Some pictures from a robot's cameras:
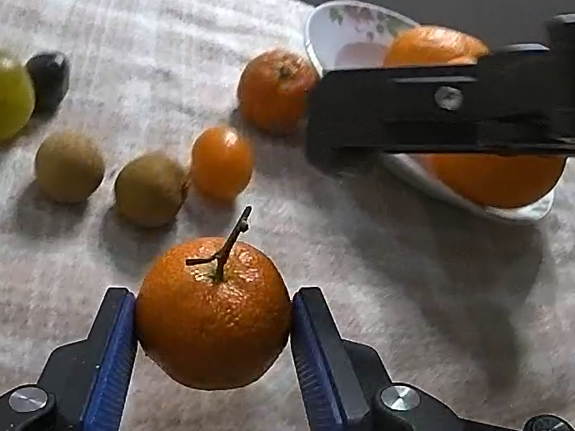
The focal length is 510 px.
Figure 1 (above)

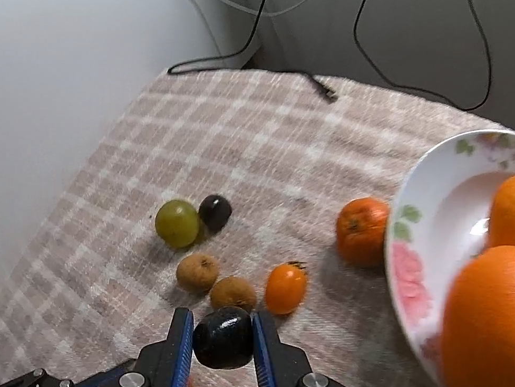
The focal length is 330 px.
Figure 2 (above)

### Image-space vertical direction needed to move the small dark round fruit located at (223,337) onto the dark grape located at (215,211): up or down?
Up

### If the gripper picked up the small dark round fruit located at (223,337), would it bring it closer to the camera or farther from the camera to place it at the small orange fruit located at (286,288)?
Farther

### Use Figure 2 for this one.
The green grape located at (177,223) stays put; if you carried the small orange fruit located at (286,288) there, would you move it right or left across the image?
Left

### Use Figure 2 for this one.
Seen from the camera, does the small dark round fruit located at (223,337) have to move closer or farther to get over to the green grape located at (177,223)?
Farther

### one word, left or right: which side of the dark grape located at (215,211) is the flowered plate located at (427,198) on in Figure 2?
Right

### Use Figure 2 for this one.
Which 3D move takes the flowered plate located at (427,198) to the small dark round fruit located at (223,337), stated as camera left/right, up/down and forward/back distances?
Left: 12.1 cm, down: 5.9 cm and back: 4.6 cm

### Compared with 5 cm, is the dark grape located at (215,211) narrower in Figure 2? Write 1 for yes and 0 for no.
1

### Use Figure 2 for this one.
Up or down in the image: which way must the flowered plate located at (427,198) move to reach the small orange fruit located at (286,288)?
Down

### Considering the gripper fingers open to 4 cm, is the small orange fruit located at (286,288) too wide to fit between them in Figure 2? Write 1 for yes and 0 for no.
0

